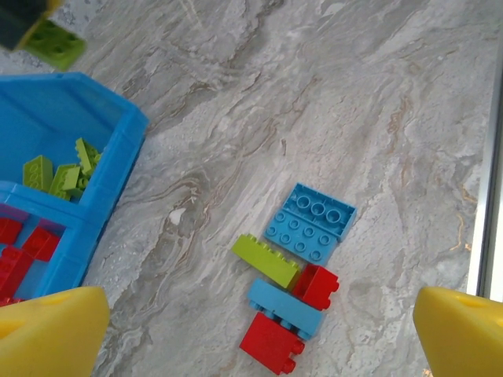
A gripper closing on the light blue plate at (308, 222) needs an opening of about 6.4cm.
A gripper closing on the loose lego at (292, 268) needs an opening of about 2.3cm.
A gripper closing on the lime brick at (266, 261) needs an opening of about 2.2cm.
